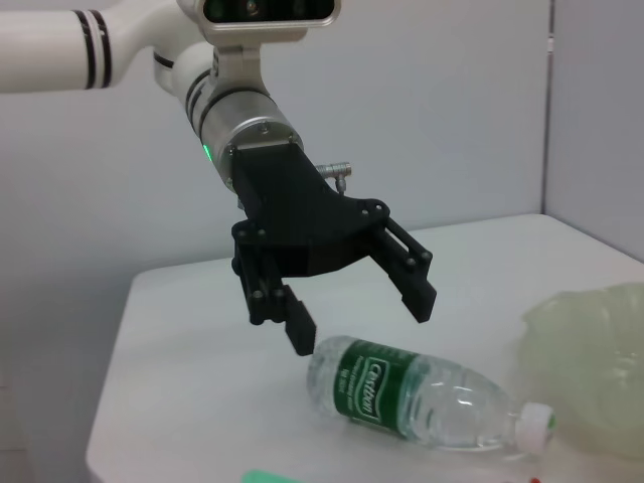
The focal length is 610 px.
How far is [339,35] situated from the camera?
0.794 meters

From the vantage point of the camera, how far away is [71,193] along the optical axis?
800 mm

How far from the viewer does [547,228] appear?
2.825ft

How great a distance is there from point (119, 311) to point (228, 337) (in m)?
0.299

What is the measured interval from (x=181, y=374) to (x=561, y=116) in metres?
0.613

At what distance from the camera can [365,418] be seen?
0.449m

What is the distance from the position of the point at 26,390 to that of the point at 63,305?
0.147 meters

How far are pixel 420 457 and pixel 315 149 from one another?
19.74 inches

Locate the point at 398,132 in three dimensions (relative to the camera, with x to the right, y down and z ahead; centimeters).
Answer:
(9.8, -15.5, 85.2)

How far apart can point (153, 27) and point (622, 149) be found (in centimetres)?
55.4

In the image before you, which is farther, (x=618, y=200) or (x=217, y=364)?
(x=618, y=200)

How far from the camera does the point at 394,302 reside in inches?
26.68

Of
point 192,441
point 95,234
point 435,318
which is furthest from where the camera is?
point 95,234

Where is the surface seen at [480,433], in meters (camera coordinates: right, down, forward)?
(0.101, 0.127, 0.409)

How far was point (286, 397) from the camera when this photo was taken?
518 mm

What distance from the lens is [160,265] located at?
33.52 inches

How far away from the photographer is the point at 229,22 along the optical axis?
0.330m

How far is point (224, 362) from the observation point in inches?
22.99

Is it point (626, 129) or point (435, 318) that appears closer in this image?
point (435, 318)

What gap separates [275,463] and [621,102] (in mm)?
571

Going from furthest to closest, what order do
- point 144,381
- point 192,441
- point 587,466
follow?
point 144,381, point 192,441, point 587,466

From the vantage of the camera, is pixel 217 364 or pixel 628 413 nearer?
pixel 628 413

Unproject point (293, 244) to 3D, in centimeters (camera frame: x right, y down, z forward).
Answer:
(-1.9, 0.1, 31.7)
